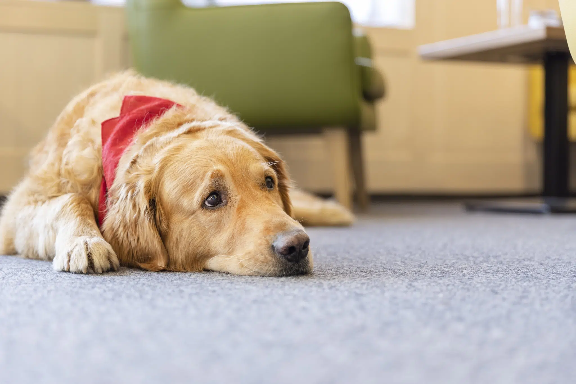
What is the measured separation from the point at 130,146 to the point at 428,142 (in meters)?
4.31

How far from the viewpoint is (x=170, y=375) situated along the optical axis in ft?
2.59

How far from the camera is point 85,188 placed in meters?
1.82

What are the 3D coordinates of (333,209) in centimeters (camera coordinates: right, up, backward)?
(22, -9, -300)

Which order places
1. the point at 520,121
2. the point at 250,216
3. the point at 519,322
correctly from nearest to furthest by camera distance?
the point at 519,322 → the point at 250,216 → the point at 520,121

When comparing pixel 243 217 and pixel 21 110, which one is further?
pixel 21 110

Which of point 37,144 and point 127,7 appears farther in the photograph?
point 127,7

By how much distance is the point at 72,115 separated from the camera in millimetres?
2039

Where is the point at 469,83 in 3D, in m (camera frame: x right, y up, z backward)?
(1.68, 1.01, -5.74)

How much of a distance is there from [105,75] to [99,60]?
85.6 inches

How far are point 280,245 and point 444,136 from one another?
4.53 metres

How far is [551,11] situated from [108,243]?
375 centimetres

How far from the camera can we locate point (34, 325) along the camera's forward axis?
1015mm

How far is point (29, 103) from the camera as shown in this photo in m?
4.25

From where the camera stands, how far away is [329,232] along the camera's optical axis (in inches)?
108

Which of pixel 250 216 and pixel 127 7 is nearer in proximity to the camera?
pixel 250 216

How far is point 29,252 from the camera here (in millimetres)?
1903

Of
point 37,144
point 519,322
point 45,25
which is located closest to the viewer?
point 519,322

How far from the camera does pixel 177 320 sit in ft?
3.44

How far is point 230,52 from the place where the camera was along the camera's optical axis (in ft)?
11.3

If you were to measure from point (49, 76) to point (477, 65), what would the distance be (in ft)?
12.2

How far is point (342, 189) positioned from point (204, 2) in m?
2.09

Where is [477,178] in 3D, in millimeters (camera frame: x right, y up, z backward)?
(1796, 126, -5867)
